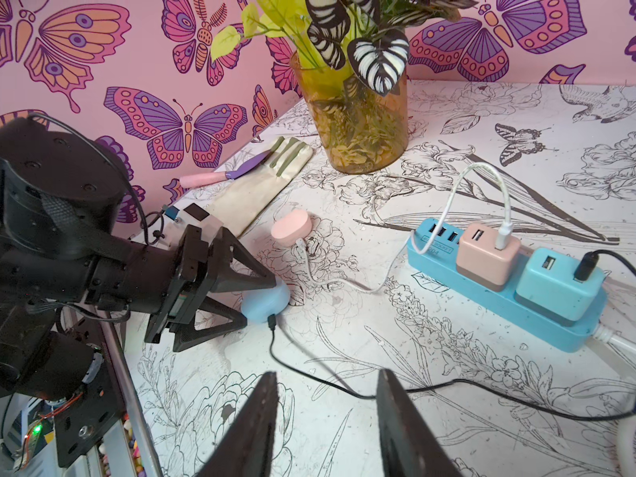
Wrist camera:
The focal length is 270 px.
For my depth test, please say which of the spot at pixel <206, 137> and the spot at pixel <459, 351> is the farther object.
spot at pixel <206, 137>
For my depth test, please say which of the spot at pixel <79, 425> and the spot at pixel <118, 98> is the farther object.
spot at pixel <118, 98>
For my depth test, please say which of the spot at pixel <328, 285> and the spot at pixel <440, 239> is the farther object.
spot at pixel <328, 285>
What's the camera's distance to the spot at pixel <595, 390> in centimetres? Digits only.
19.7
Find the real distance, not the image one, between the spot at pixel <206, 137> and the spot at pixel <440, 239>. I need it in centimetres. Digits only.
61.2
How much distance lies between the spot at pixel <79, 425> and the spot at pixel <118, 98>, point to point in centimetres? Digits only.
52.3
